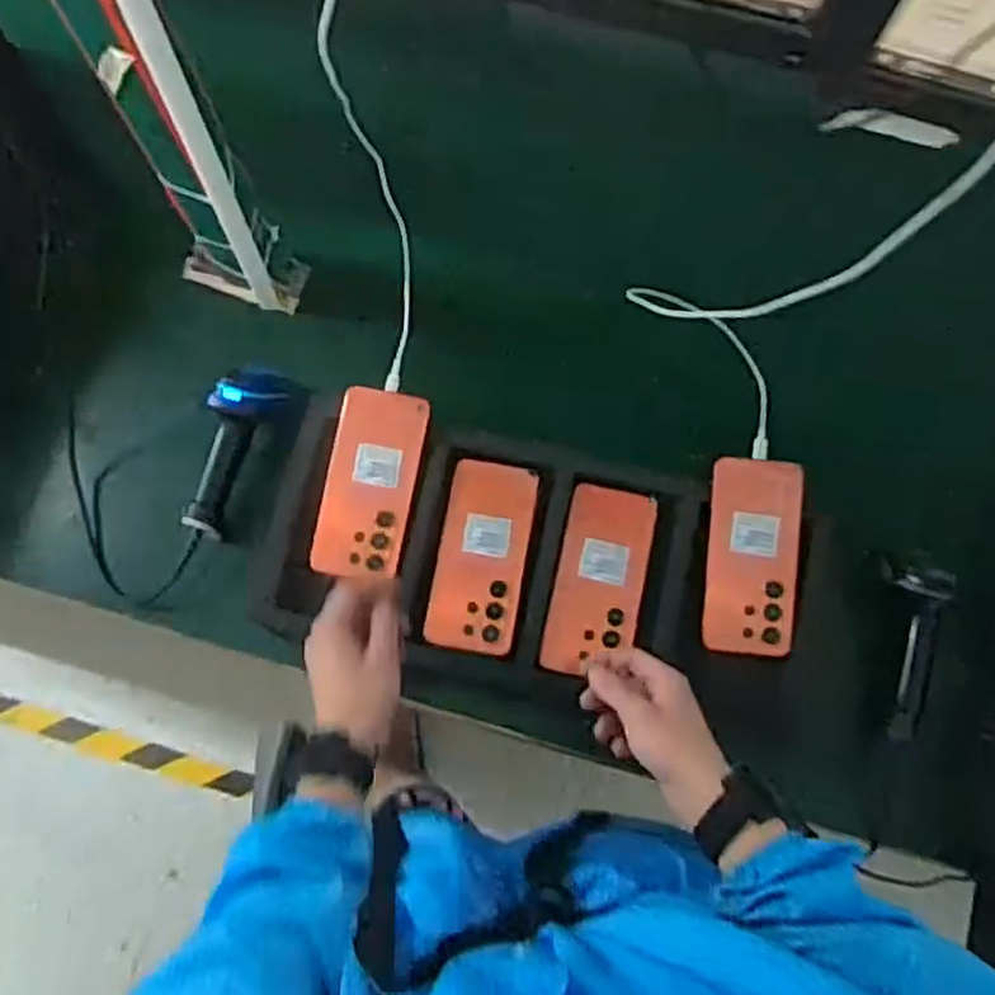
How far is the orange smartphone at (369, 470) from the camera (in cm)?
76.0
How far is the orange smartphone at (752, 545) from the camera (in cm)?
74.7
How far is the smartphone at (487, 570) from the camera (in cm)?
76.3
